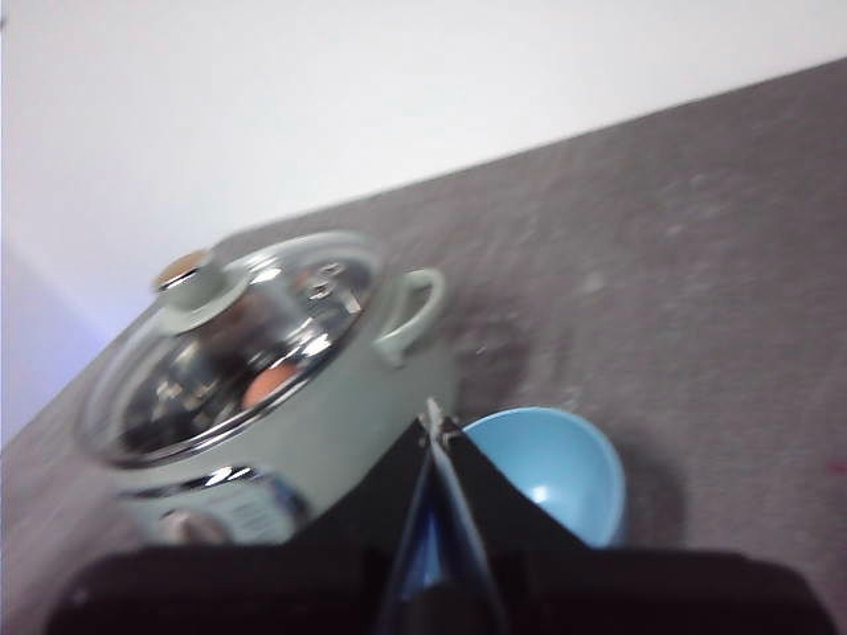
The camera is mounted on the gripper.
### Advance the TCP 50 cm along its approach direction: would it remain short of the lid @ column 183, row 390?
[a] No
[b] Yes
a

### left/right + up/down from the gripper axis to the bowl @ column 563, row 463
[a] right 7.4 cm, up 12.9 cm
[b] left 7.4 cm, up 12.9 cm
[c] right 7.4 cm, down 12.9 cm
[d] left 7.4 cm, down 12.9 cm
c

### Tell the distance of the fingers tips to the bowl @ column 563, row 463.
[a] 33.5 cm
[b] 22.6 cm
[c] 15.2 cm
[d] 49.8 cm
b

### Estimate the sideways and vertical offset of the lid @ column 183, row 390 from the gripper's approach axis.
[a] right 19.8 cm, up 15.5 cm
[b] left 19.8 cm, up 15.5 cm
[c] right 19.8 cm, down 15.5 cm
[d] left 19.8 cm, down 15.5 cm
d

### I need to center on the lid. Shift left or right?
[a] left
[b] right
a

